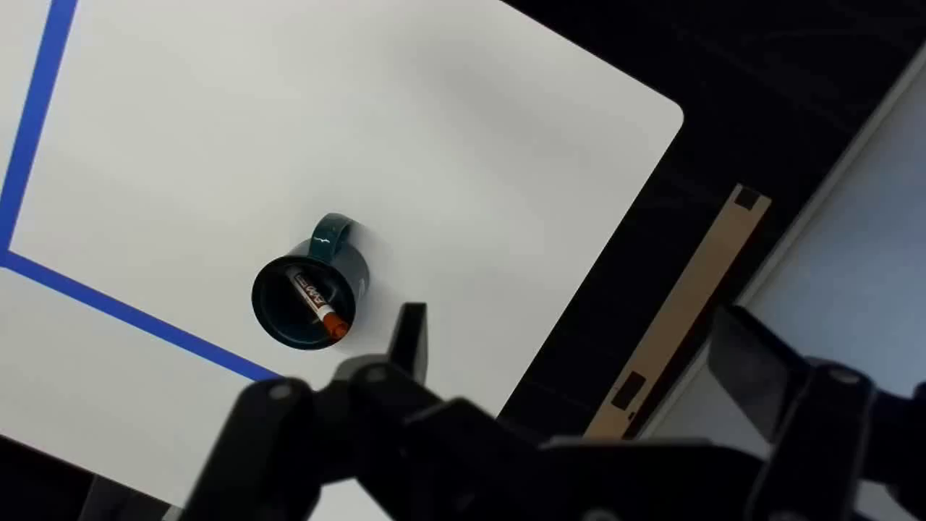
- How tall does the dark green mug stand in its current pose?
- 9.1 cm.
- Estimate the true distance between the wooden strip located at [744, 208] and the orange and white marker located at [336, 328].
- 126.1 cm.
